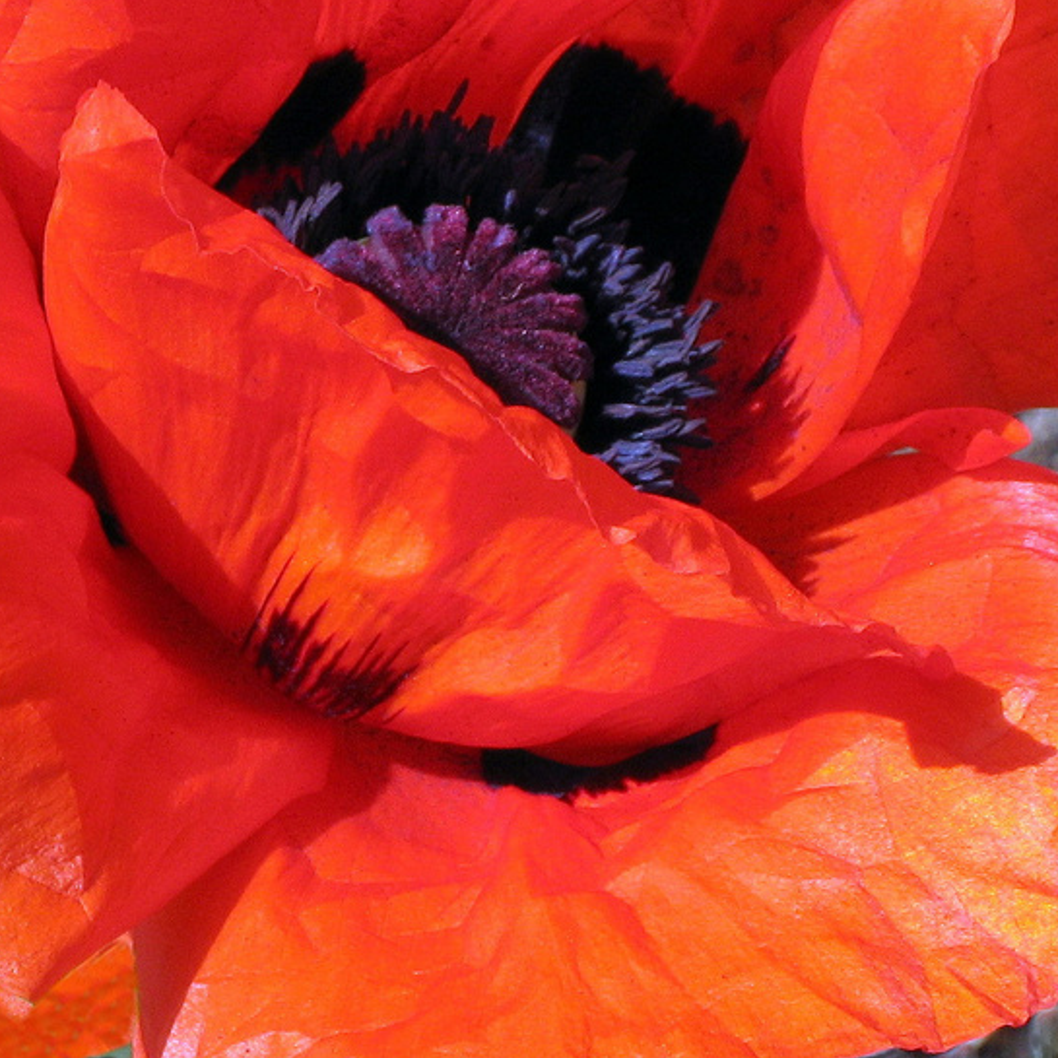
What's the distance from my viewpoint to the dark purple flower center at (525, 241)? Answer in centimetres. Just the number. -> 24.5
